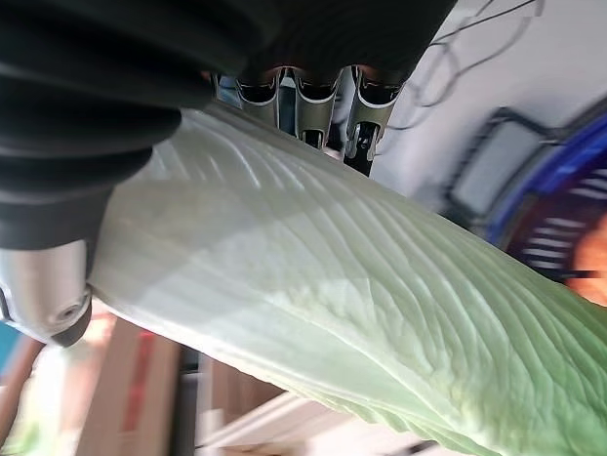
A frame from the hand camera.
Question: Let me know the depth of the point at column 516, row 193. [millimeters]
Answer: The point at column 516, row 193 sits about 440 mm away.

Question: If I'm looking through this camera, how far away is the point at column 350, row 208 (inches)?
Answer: The depth is 4 in.

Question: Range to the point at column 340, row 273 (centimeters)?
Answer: Roughly 10 cm.

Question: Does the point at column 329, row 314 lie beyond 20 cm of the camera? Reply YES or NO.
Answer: NO.

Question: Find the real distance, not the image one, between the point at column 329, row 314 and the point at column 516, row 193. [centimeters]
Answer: Best guess: 44 cm.

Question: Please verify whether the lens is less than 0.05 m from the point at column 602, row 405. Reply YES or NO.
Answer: NO.

